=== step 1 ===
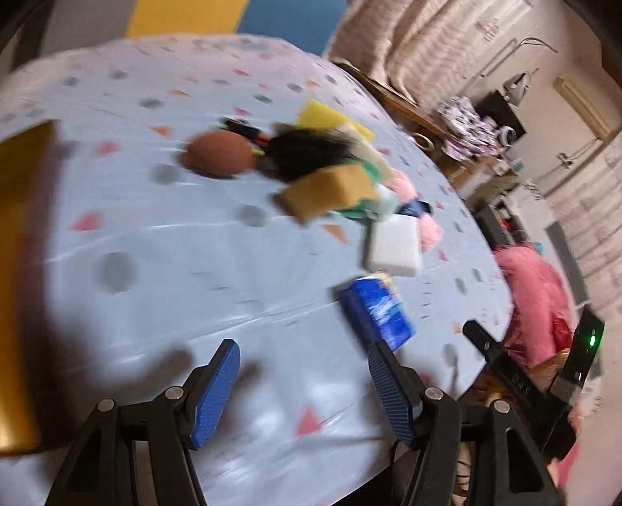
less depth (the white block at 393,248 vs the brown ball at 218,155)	the brown ball
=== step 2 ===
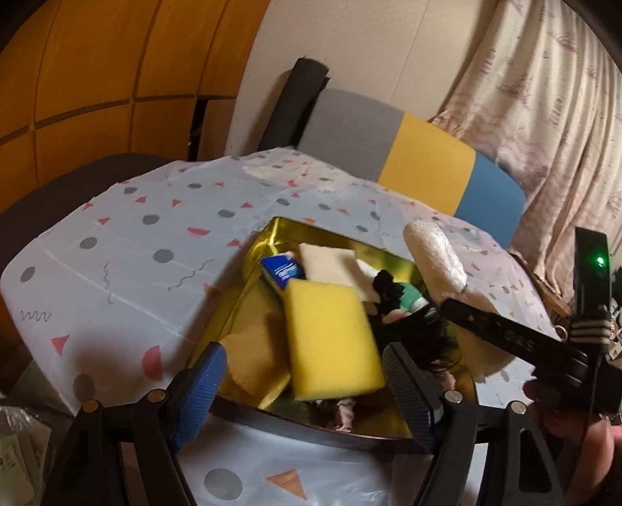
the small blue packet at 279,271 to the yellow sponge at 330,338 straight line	133 millimetres
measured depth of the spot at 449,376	215 millimetres
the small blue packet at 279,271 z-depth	298 millimetres
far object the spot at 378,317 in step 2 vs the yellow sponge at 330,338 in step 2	the spot at 378,317 in step 2
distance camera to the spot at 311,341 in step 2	175 millimetres
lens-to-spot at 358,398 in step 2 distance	194 millimetres
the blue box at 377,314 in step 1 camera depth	217 millimetres
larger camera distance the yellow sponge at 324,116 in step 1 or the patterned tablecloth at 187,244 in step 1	the yellow sponge
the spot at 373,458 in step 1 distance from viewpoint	161 millimetres
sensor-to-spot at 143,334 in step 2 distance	199 millimetres
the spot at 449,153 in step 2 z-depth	933 millimetres
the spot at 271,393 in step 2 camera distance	158 millimetres
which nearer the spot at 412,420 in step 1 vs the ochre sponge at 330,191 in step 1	the spot at 412,420 in step 1
